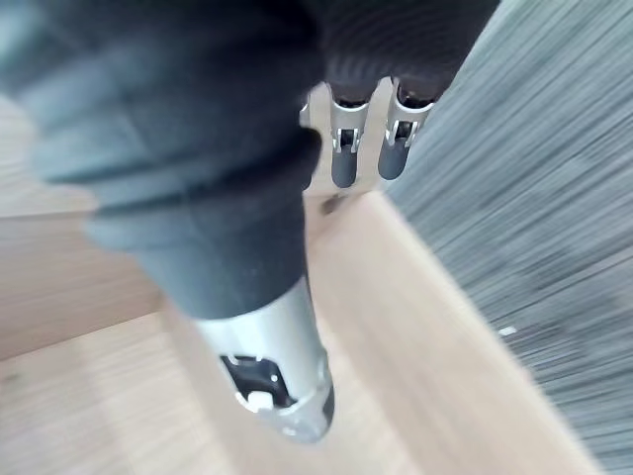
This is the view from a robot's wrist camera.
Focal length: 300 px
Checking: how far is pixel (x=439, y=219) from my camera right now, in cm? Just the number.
67.7
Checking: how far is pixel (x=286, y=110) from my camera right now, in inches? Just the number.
1.8
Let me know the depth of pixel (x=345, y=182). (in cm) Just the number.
18.8
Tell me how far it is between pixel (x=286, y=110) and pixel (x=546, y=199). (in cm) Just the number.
65.2
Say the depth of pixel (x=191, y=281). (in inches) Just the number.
2.0
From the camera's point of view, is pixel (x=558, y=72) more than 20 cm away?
Yes
